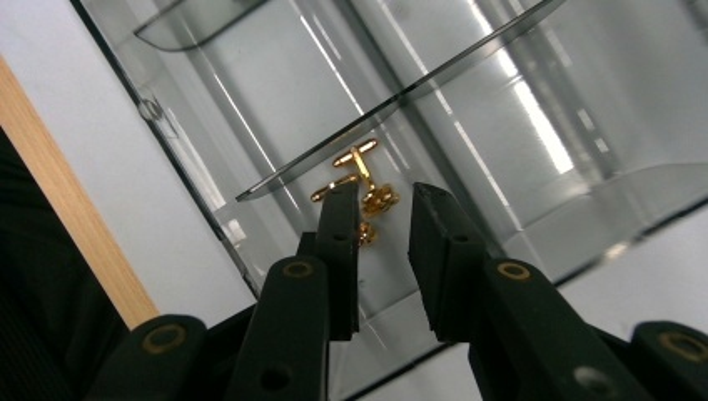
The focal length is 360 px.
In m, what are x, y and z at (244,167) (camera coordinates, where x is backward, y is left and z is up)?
(-0.132, 0.040, 0.012)

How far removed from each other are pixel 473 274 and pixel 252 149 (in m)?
0.091

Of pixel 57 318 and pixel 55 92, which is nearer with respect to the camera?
pixel 55 92

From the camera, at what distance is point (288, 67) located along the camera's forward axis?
12.9cm

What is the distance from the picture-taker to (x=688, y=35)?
121 mm

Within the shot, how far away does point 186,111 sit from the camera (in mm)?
130

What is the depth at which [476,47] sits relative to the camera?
0.124 m

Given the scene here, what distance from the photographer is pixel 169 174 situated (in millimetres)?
136

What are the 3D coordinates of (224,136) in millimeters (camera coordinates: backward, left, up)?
(-132, 47, 23)

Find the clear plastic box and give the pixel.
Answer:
[468,109]

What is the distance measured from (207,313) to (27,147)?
0.111m

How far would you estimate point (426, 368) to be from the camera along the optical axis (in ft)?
0.443

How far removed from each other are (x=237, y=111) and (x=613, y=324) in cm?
15.6

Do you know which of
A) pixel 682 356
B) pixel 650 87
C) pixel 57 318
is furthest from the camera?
pixel 57 318

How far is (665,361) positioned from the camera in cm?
5.1

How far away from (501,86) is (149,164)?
131mm

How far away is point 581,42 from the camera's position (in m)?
0.122

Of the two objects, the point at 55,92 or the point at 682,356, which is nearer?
the point at 682,356
